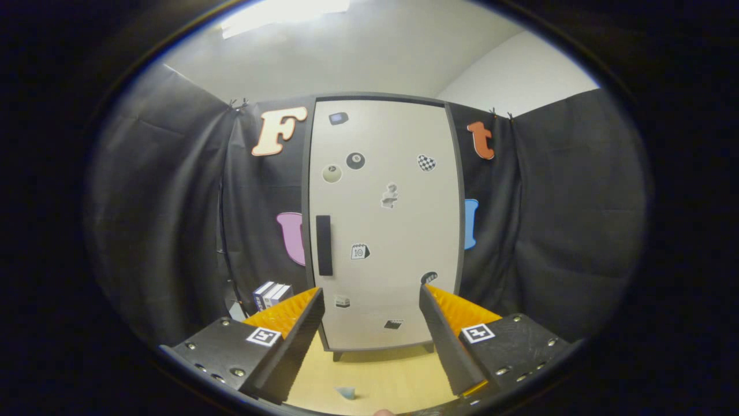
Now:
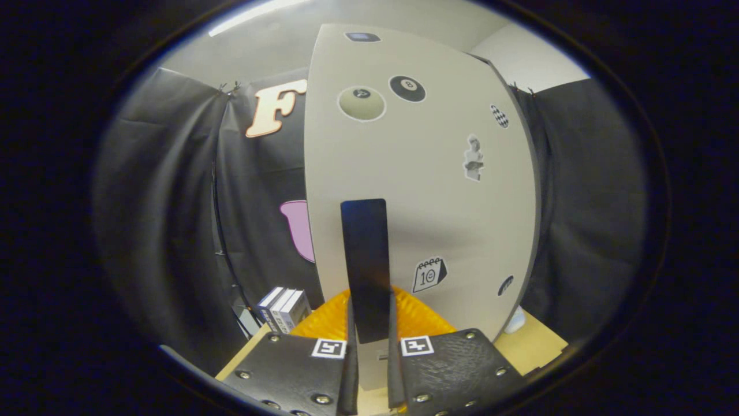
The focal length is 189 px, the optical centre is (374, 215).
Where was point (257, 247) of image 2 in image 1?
[254, 247]
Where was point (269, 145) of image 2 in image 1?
[270, 163]
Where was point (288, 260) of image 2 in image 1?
[280, 262]
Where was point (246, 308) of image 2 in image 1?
[237, 302]
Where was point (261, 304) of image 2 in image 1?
[255, 292]
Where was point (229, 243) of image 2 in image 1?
[229, 243]
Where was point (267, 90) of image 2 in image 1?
[272, 113]
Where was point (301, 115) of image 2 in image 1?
[299, 143]
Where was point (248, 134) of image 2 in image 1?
[254, 152]
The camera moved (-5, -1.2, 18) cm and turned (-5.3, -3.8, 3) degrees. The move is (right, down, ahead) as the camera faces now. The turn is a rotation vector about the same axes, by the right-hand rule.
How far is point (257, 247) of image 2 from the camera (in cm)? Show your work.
Match in image 1: (254, 247)
Lens distortion: too large to triangulate
Estimated depth ≈ 68.6 cm
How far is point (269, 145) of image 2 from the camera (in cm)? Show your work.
Match in image 1: (270, 163)
Lens distortion: too large to triangulate
Estimated depth ≈ 63.0 cm
